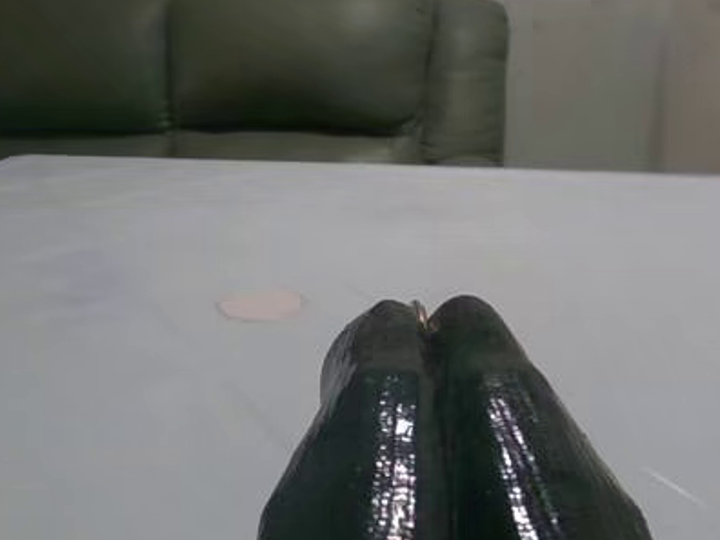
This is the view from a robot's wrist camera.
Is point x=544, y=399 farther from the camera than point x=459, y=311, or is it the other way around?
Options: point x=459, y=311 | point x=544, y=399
point x=459, y=311
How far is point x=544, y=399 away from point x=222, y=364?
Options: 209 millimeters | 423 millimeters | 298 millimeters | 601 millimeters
298 millimeters
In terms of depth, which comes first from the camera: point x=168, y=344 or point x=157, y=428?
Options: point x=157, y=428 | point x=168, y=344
point x=157, y=428
